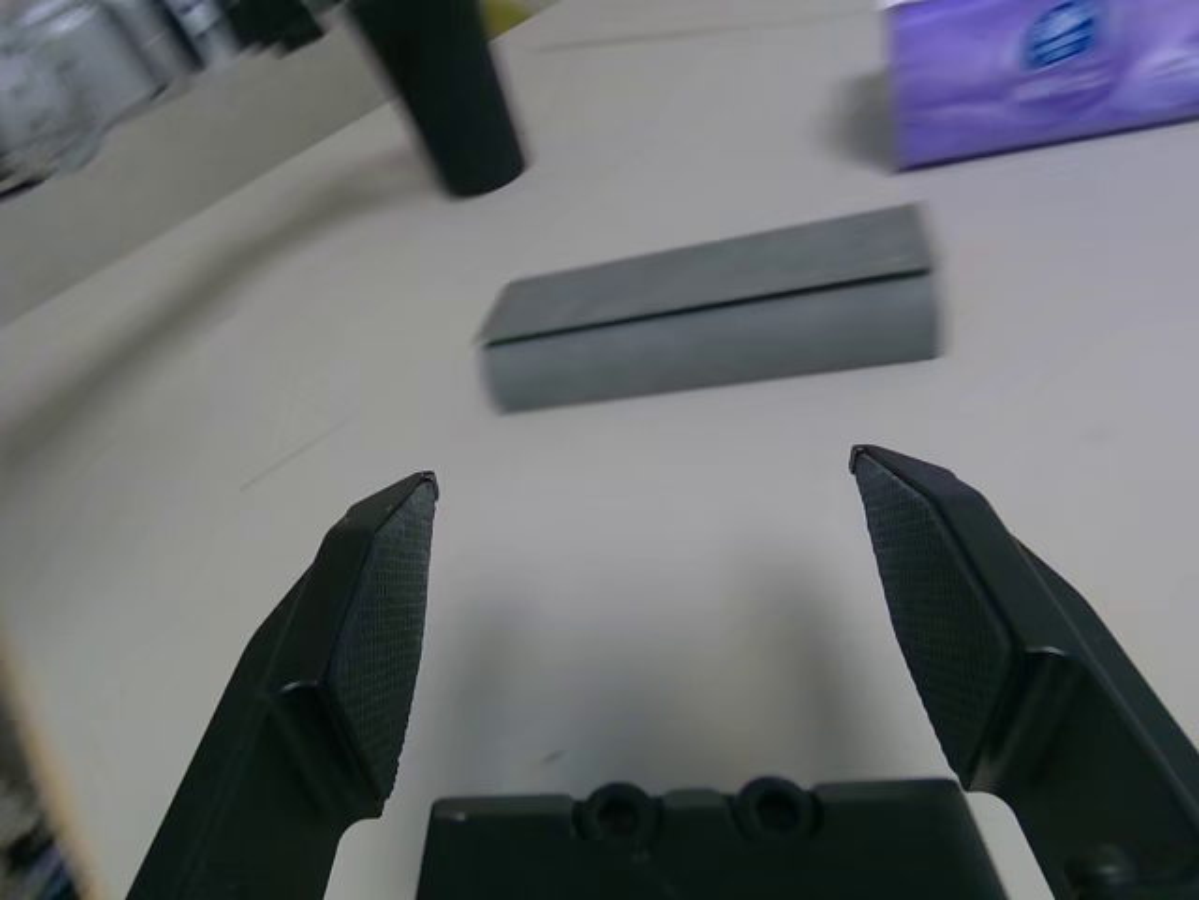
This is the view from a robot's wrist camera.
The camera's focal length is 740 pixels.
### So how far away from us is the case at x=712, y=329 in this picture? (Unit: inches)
approx. 9.3 inches

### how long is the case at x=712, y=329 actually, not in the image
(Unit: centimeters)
approx. 15.0 centimeters

